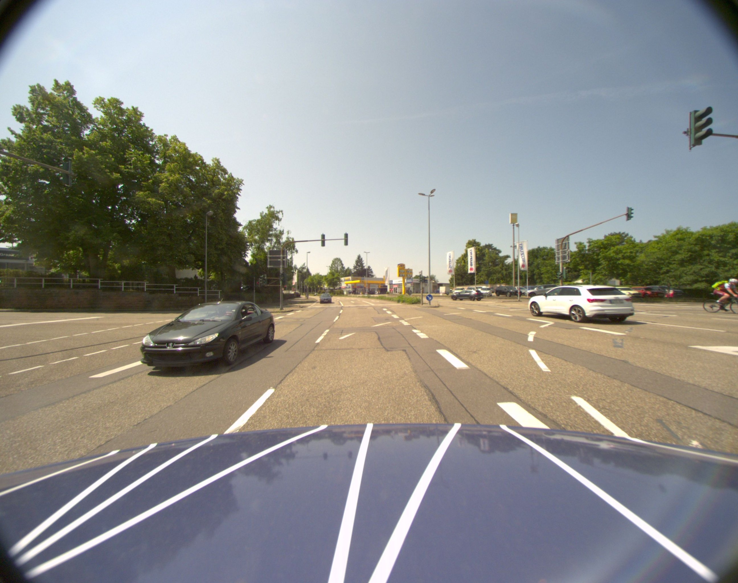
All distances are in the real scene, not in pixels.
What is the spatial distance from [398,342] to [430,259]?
16.5m

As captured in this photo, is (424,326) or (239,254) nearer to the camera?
(424,326)

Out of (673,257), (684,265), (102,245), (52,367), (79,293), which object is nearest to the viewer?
(52,367)

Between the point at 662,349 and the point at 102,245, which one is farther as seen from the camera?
the point at 102,245

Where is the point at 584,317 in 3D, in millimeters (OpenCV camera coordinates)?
(8627, 920, 10464)

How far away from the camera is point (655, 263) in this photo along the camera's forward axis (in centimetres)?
3263

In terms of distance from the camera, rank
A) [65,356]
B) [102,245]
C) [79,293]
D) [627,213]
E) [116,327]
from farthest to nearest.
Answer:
[102,245]
[79,293]
[627,213]
[116,327]
[65,356]

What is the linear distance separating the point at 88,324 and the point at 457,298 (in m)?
34.8

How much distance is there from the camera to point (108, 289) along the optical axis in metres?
26.4

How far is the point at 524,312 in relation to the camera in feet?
55.1

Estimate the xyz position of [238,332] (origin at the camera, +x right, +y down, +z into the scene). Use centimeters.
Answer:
(-311, 90, 612)

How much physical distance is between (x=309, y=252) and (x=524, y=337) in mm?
51444

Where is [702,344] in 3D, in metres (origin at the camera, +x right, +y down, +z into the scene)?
(8.91, 1.35, 6.96)

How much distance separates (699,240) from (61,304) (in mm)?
64503

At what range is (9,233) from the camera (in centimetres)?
2243

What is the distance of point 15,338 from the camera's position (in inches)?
390

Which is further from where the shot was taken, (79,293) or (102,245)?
(102,245)

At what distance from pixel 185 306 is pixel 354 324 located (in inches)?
880

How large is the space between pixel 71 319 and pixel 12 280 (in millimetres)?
16557

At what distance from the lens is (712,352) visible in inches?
238

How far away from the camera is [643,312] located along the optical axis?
9174 millimetres

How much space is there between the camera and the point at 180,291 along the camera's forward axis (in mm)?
28922

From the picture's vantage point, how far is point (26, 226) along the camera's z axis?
2072 centimetres
